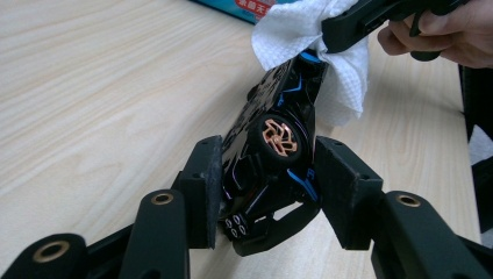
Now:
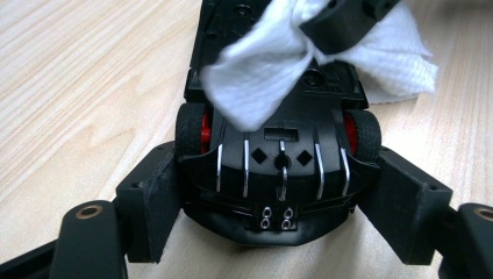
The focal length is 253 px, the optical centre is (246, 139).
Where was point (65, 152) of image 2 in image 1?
[49, 175]
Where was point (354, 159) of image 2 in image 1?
moved
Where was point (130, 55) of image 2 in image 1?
[124, 96]
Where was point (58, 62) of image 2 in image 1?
[49, 86]
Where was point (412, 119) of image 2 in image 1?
hidden
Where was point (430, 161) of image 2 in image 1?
hidden
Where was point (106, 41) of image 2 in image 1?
[101, 78]
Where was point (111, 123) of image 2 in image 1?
[99, 155]
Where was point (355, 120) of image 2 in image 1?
moved
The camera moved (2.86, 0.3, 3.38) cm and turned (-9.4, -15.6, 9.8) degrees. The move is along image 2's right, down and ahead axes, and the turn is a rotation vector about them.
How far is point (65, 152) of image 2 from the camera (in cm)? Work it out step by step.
In image 1: (49, 175)
Lens distortion: small
Without the rotation = (49, 175) rotated by (9.4, 15.6, -9.8) degrees = (148, 153)
Parallax in x = 148 - 65 = 83 px
Pixels from centre = 148 - 246 = -98 px
Depth = (focal length * move right - pixels from centre * move ahead) / parallax = (253 * 2.86 - (-98) * 3.38) / 83 = (723.58 - (-331.24)) / 83 = 1054.82 / 83 = 12.7 cm
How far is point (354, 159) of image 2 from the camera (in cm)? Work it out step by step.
In image 1: it moved, so can't triangulate
Estimated depth: about 7.3 cm
